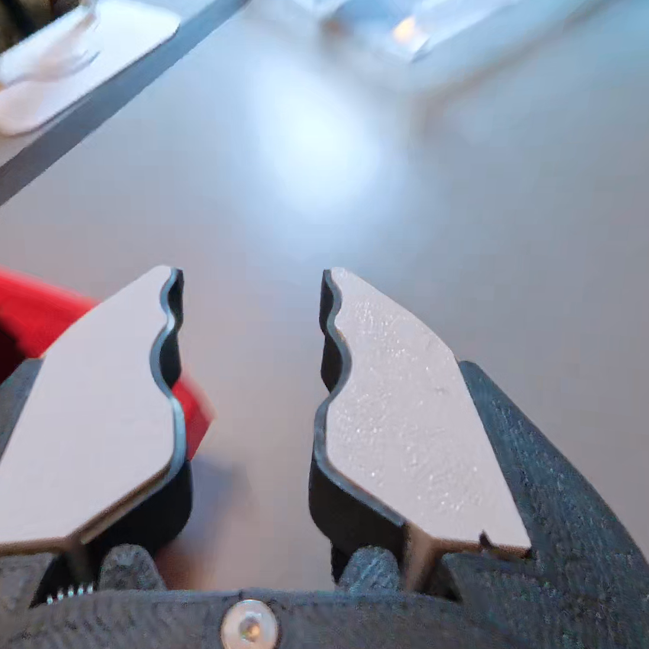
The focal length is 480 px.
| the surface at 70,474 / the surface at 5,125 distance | 488mm |
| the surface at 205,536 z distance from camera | 225mm |
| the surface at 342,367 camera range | 97mm |
